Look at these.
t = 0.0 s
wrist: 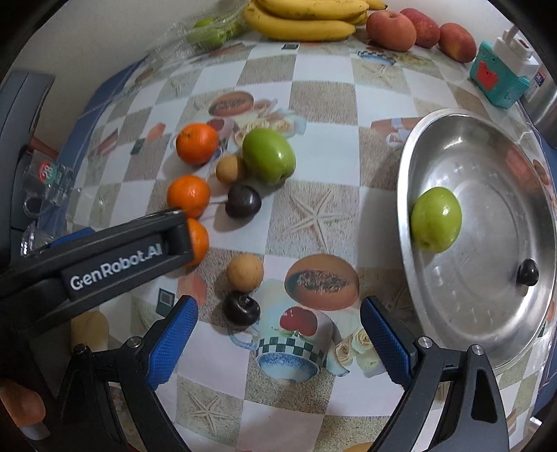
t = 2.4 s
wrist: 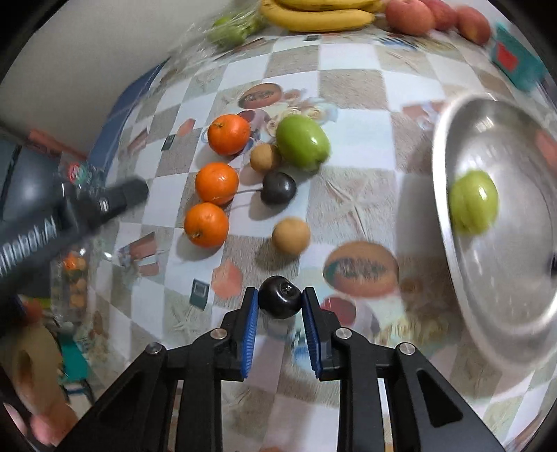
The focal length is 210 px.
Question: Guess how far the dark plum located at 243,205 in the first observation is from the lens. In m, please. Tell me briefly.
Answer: The depth is 0.148 meters.

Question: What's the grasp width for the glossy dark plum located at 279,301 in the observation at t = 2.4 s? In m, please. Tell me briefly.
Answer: Something like 0.027 meters.

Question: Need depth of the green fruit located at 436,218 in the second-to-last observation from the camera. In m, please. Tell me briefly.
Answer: That's 0.106 meters.

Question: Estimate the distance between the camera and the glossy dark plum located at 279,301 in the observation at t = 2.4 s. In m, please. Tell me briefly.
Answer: 0.115 meters from the camera.

